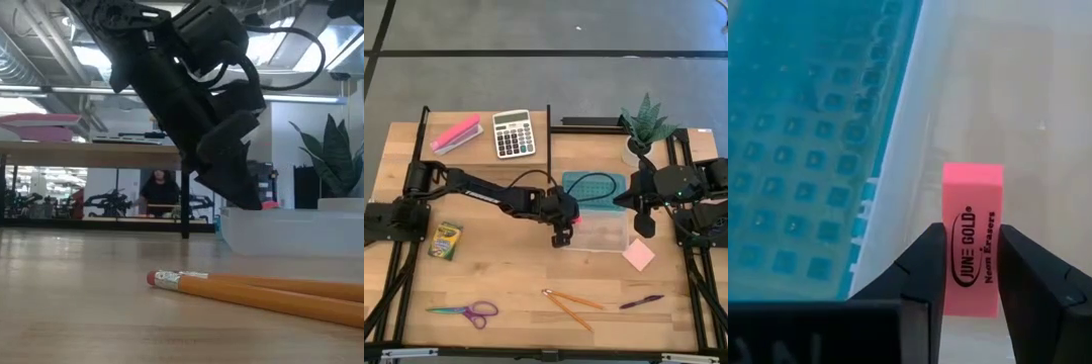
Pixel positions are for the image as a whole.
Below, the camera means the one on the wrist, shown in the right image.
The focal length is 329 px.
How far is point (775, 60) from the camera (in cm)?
18.6
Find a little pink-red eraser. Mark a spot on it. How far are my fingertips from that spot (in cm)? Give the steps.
Where the fingertips would meet: pixel (974, 242), depth ≈ 11.0 cm
Little pink-red eraser: pixel (973, 240), depth ≈ 10.1 cm
Ahead = object depth - fingertip depth = 10.1 - 11.0 = -0.9 cm
Right of the fingertips ≈ -0.1 cm
Down from the fingertips ≈ -0.2 cm
Distance = sqrt(ahead^2 + right^2 + down^2) = sqrt((-0.9)^2 + (-0.1)^2 + (-0.2)^2) = 0.9 cm
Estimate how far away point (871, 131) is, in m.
0.168
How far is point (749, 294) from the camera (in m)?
0.144
